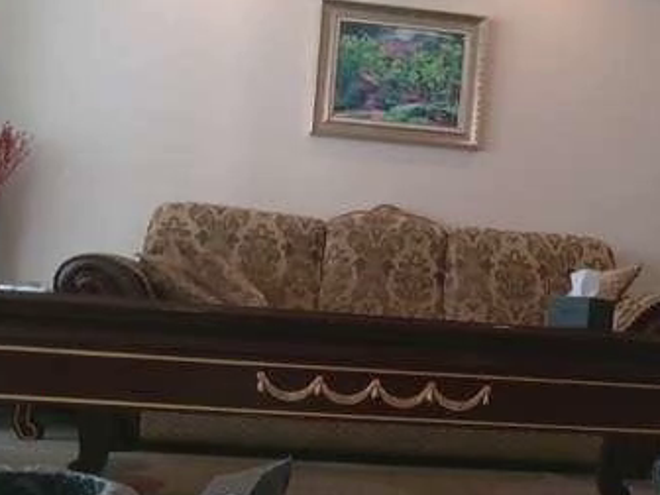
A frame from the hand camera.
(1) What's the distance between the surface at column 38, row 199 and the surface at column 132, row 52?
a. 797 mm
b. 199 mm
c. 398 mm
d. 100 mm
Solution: a.
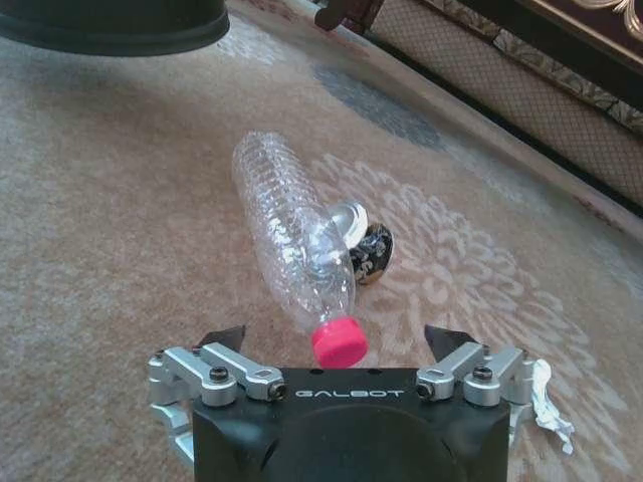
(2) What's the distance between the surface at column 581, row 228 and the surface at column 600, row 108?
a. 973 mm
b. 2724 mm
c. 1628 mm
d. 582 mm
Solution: a.
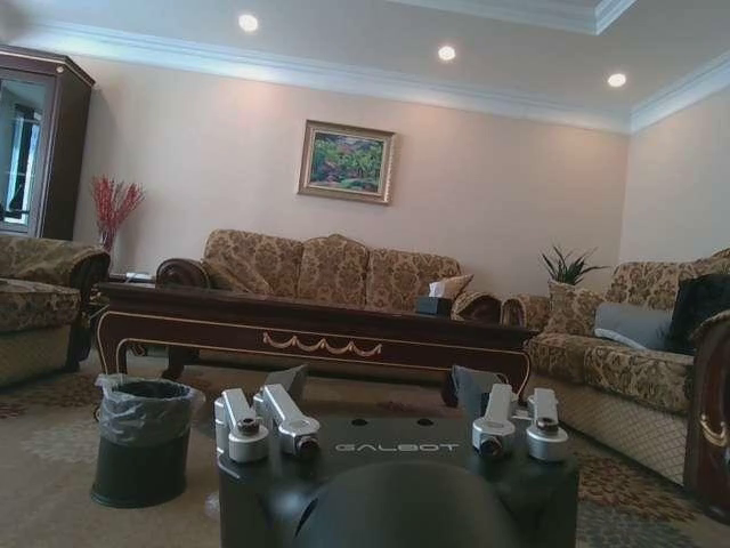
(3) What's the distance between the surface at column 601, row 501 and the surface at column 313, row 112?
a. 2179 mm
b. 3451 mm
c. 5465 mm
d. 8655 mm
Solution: b.
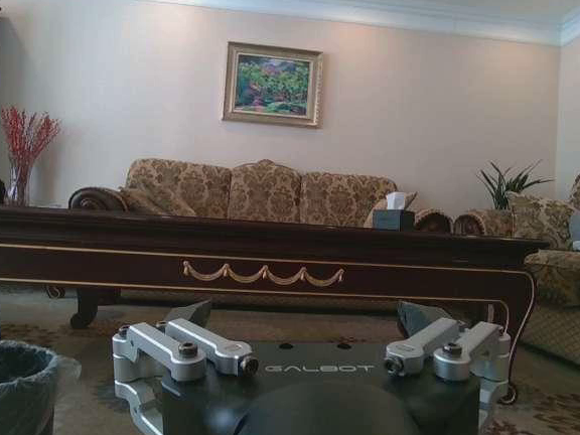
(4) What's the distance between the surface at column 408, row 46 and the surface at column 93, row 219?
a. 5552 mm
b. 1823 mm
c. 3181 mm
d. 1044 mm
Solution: c.
